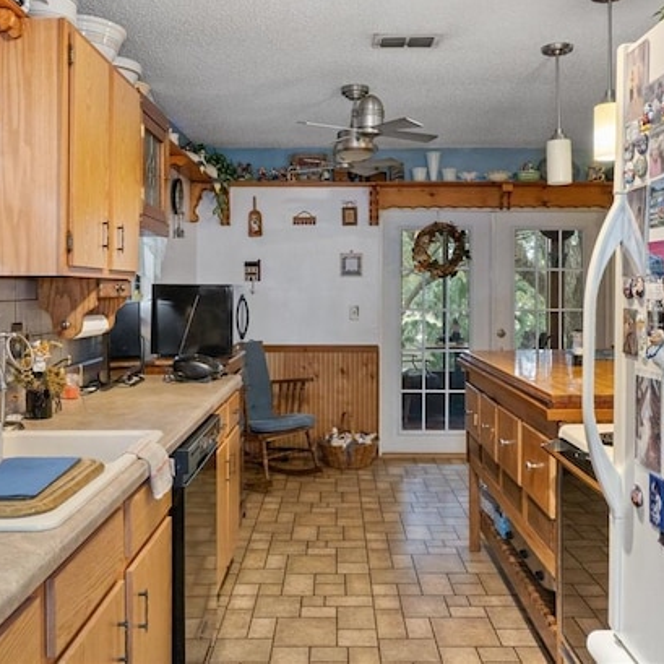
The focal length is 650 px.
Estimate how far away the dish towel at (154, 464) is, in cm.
164.3
